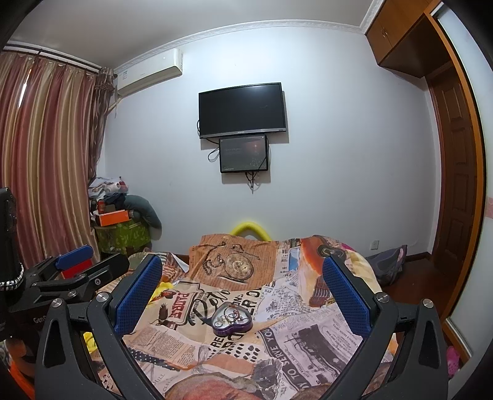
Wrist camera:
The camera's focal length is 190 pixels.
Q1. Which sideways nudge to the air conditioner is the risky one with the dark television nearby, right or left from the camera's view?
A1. right

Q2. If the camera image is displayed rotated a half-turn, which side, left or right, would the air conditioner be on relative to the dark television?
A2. right

